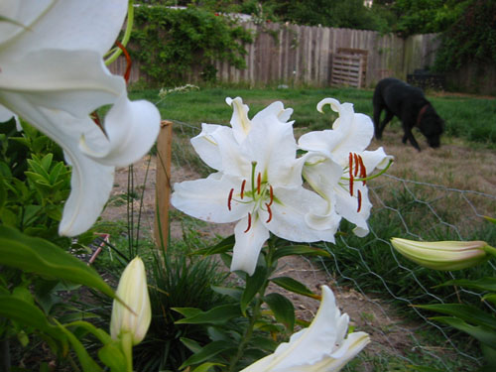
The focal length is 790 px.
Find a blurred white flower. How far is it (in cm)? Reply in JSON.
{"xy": [342, 166], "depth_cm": 101.8}
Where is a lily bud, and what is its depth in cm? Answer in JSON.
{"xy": [442, 253], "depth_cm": 95.2}
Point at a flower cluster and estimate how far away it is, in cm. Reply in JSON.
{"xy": [280, 177], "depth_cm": 97.1}
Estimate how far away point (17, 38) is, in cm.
71.7
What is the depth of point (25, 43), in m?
0.717
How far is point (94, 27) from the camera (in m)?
0.729
